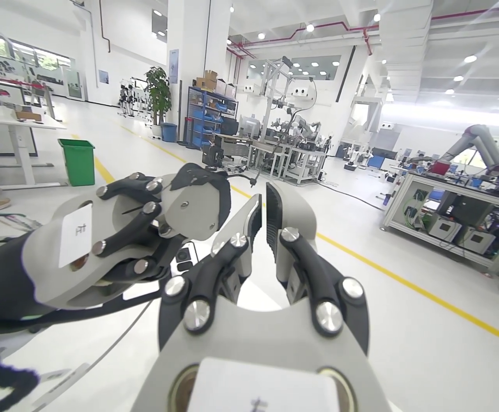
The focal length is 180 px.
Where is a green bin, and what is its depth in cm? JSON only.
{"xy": [77, 161], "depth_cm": 182.9}
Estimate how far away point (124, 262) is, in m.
0.109
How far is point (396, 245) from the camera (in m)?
2.309
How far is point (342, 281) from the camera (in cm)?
6.9
